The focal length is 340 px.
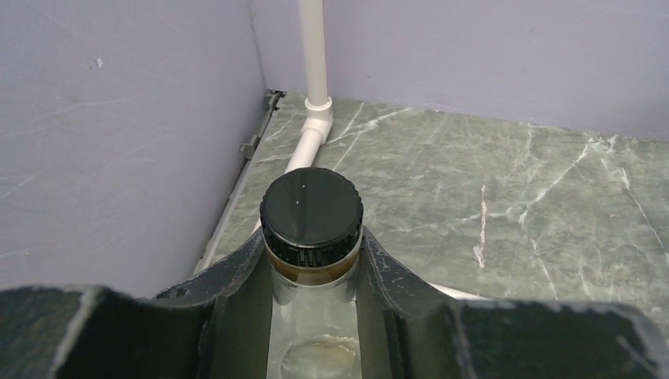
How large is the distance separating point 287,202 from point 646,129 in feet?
1.745

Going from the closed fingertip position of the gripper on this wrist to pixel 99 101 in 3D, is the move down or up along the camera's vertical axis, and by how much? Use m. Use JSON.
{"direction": "up", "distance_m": 0.079}

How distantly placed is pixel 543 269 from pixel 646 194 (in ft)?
0.561

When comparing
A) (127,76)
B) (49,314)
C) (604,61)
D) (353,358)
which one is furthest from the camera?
(604,61)

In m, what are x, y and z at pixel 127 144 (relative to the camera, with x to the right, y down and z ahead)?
(-0.160, -0.037, 0.262)

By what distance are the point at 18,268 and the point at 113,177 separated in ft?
0.270

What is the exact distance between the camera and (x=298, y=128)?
468 millimetres

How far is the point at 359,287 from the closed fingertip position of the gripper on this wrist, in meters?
0.037

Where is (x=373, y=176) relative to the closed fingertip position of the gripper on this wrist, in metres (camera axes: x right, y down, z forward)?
(0.055, -0.036, 0.266)

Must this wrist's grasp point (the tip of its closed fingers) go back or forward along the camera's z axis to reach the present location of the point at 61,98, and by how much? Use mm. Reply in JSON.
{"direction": "forward", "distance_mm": 55}

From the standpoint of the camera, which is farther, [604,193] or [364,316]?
[604,193]

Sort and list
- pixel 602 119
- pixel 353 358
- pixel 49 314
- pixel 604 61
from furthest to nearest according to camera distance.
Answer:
pixel 602 119
pixel 604 61
pixel 353 358
pixel 49 314

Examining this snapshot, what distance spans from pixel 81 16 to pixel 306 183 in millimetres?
210

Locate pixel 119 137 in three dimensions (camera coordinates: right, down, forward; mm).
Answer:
(-160, -40, 253)

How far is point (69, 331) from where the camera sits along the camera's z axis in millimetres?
33

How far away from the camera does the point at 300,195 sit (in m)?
0.100

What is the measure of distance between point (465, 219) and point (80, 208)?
0.352 meters

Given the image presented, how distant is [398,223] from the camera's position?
1.241ft

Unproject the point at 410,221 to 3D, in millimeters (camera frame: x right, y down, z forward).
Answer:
(86, 33, 379)

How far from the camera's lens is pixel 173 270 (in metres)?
0.347

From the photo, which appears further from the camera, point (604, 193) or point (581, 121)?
point (581, 121)

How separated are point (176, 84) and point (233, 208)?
151 mm

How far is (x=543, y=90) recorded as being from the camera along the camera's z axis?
1.375 ft

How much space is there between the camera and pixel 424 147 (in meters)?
0.438

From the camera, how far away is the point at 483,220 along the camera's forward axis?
37.5cm

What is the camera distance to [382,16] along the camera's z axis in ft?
1.304

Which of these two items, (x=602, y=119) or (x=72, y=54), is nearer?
(x=72, y=54)
